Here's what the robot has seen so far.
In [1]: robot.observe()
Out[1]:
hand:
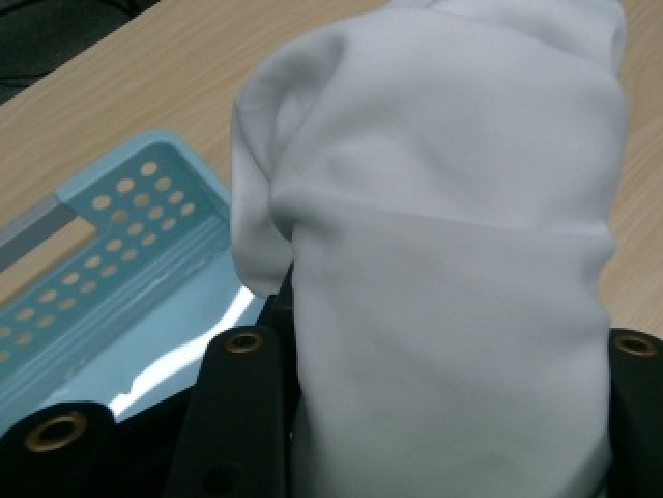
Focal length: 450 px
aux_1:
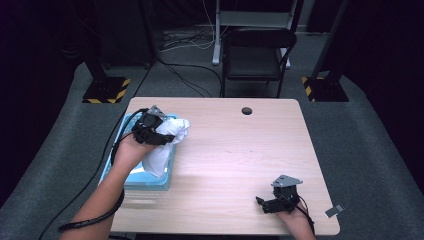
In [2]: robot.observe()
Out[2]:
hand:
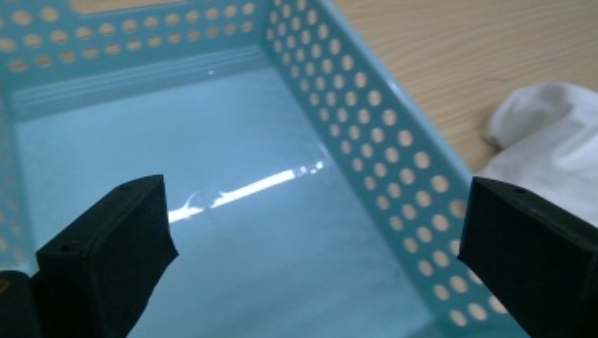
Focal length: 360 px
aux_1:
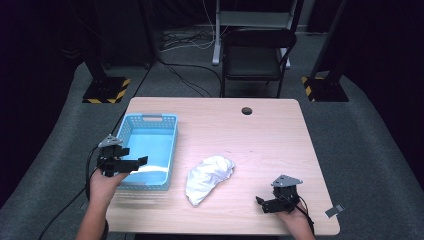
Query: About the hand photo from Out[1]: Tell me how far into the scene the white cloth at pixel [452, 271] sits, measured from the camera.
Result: 63 mm
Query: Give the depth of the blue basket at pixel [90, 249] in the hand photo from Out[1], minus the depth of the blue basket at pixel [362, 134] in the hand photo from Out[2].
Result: 45 mm
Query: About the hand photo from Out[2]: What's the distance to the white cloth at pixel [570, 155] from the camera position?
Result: 225 mm
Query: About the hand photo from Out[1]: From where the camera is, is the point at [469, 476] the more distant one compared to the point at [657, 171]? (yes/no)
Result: no
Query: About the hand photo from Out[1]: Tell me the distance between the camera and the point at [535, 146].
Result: 62 mm
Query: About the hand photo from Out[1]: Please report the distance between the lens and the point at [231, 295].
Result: 296 mm
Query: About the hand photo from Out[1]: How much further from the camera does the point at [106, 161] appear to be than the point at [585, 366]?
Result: 182 mm
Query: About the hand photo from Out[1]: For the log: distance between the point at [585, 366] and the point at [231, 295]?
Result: 254 mm
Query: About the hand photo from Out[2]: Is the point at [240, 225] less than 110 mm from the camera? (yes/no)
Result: no
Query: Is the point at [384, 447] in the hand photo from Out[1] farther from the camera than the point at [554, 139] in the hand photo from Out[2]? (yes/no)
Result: no
